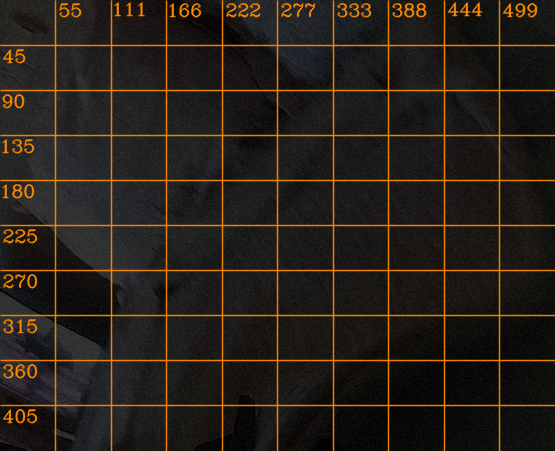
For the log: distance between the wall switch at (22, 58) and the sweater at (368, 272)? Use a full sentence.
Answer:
The wall switch at (22, 58) and the sweater at (368, 272) sit about 71.9cm from each other.
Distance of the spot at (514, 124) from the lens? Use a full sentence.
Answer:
Judging by eye, the spot at (514, 124) is 16.8cm from the camera.
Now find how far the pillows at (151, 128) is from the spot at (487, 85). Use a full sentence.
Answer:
Going straight from the spot at (487, 85) to the pillows at (151, 128) covers 42.6cm.
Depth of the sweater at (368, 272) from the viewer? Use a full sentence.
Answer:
Judging by eye, the sweater at (368, 272) is 20.3cm from the camera.
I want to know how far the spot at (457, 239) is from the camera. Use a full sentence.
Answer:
Measured from the camera, the spot at (457, 239) is 16.2cm away.
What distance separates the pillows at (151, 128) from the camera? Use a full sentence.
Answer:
The camera is separated from the pillows at (151, 128) by 51.3cm.
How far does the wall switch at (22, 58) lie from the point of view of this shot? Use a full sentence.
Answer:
The distance between the lens and the wall switch at (22, 58) is 59.6cm.
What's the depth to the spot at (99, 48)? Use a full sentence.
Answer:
From the viewpoint of this photo, the spot at (99, 48) is 46.0cm away.
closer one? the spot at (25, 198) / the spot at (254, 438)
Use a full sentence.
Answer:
Between the spot at (25, 198) and the spot at (254, 438), the one more in the foreground is the spot at (254, 438).
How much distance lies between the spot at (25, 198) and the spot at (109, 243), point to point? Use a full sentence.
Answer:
The estimated distance from the spot at (109, 243) to the spot at (25, 198) is 22.2cm.
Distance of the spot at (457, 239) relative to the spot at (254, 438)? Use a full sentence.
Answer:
Measured point to point, the spot at (254, 438) and the spot at (457, 239) are 12.0cm apart.
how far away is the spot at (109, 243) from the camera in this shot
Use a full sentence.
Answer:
Measured from the camera, the spot at (109, 243) is 67.1cm away.
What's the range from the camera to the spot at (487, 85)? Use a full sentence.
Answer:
Relative to the camera, the spot at (487, 85) sits at a depth of 18.7cm.
